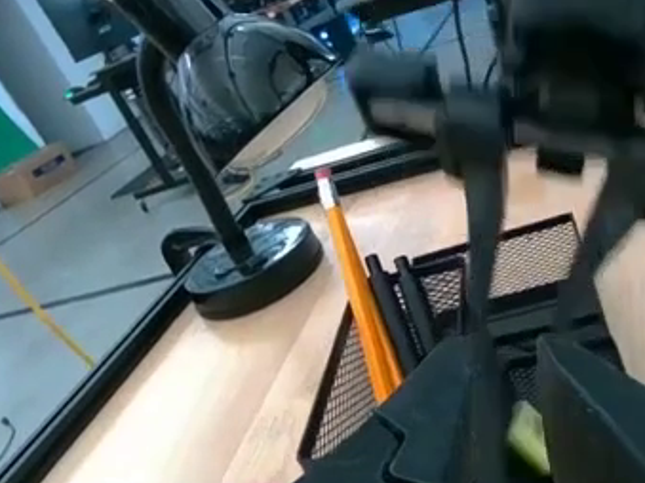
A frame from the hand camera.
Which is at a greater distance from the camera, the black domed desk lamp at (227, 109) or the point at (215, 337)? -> point at (215, 337)
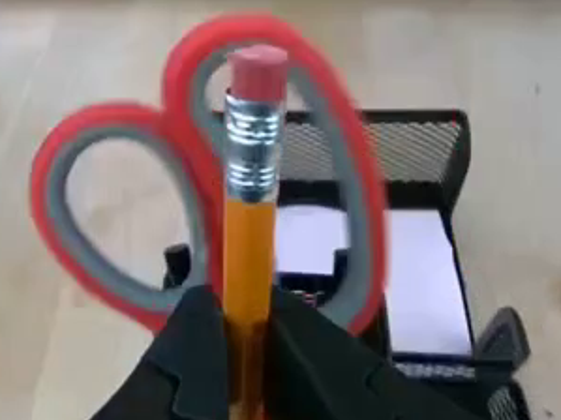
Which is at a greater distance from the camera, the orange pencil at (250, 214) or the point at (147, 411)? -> orange pencil at (250, 214)
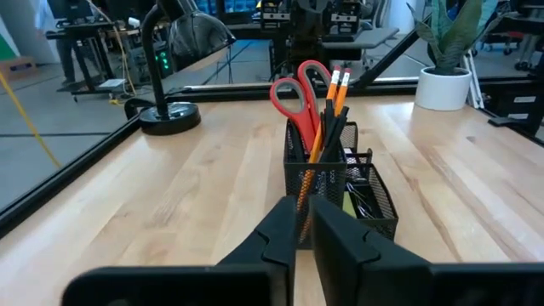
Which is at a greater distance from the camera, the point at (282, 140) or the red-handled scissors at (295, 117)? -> point at (282, 140)
